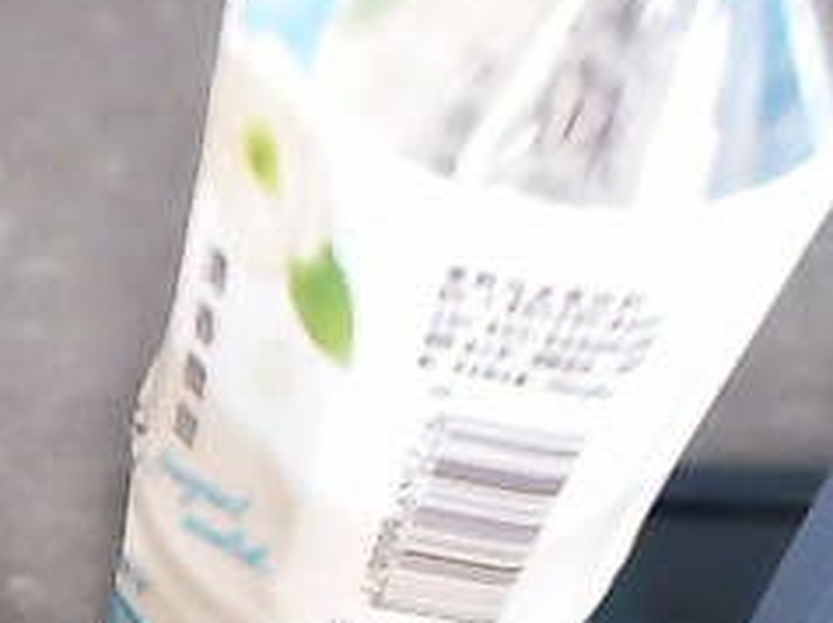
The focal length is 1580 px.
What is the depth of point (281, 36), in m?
0.149
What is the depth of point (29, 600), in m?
0.309
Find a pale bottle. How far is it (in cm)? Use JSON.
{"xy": [463, 365], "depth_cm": 15.2}
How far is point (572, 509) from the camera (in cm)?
17.0
